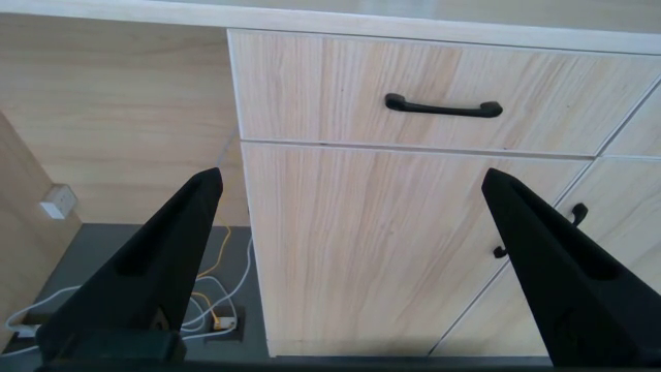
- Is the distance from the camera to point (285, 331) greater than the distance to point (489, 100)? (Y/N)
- Y
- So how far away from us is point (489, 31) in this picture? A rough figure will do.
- 324 millimetres
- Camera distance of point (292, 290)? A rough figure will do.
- 680 millimetres
